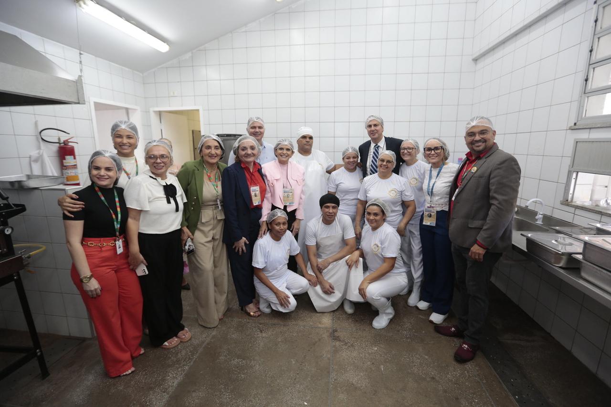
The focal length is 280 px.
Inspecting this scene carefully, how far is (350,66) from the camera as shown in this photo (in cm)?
423

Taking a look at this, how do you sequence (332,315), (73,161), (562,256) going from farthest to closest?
(73,161) → (332,315) → (562,256)

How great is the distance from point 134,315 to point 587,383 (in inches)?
124

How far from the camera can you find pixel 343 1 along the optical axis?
4.08 meters

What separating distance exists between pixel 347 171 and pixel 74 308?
281cm

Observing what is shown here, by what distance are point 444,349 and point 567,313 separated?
3.28ft

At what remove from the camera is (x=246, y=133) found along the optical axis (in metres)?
4.57

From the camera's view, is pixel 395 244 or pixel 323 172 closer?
pixel 395 244

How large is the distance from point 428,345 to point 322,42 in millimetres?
4168

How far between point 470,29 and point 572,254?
371cm

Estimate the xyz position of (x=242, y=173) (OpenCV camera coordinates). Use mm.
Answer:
(-540, -253, 2377)

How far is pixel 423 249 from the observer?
267cm

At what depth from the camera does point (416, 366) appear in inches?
80.0

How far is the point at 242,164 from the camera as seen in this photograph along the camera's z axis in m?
2.42

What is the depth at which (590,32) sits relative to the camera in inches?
84.0

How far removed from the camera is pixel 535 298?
8.29 ft

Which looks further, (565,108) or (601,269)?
(565,108)

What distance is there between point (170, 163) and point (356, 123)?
3060 millimetres

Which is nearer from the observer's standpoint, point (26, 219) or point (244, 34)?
point (26, 219)

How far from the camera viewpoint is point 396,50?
413 cm

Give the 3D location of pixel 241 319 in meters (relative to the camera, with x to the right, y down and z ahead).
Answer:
(-0.60, 1.09, 2.60)

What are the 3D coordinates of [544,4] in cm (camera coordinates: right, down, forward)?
(223, -186, 260)

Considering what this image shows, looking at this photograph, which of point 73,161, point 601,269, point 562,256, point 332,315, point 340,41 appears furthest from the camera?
point 340,41
